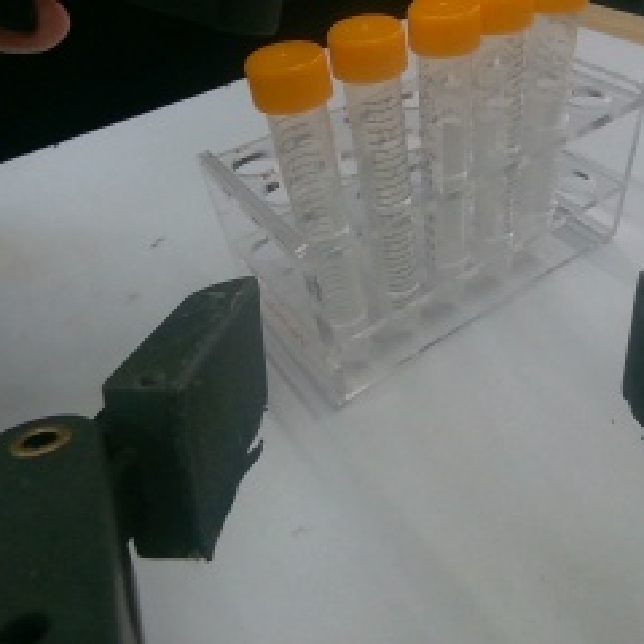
Camera distance of the orange cap at [288, 73]? [centimetres] Leave out the unit. Answer: 14.0
For a two-finger grasp, how wide is the orange cap at [288, 73]? [centimetres] Leave out the unit. Answer: 1.9
